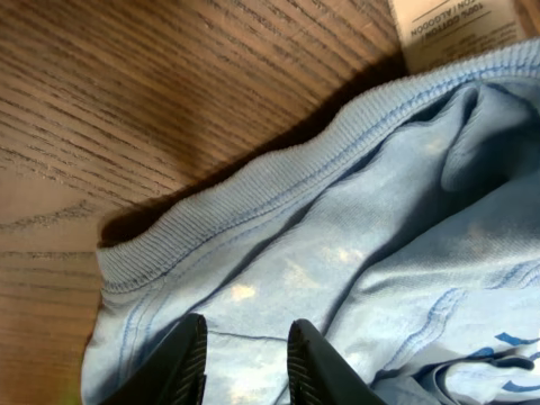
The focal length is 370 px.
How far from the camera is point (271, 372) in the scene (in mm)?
164

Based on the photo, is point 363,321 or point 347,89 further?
point 363,321

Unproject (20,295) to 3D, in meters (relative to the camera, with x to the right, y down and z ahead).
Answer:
(-0.086, 0.032, 0.121)

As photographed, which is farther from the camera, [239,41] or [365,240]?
[365,240]

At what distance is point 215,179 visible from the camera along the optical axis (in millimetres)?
109

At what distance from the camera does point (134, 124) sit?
0.094 metres

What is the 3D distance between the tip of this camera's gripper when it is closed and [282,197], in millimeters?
40

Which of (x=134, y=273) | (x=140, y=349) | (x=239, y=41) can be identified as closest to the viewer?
(x=239, y=41)

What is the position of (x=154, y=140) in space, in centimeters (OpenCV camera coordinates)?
(-3.2, -1.7, 9.8)

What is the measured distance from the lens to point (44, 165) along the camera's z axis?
9.6cm

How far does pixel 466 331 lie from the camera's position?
17.6 centimetres

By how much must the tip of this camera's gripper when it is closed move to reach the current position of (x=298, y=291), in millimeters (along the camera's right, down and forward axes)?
(17, -1, 43)

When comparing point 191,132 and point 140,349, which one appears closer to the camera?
point 191,132

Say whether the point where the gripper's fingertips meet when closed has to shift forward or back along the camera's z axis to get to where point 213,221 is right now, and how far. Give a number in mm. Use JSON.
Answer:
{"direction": "forward", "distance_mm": 18}

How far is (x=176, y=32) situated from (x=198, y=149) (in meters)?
0.031

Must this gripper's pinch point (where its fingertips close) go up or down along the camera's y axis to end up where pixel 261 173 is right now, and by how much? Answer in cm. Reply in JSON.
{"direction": "up", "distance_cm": 4.2}

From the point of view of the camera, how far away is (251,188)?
0.356 feet

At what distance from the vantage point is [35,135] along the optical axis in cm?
9.1

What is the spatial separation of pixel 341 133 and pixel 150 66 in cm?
5.2

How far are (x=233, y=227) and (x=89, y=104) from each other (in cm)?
5.4

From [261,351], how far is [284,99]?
10.7 centimetres

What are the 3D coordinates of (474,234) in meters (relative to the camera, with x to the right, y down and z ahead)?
(0.056, 0.009, 0.103)

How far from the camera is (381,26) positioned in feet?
0.303

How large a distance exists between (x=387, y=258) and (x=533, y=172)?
5.2 cm

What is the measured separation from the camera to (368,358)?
17.0 cm

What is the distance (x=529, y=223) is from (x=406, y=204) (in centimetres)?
3.5

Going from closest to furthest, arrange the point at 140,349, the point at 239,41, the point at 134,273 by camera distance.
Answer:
the point at 239,41 < the point at 134,273 < the point at 140,349
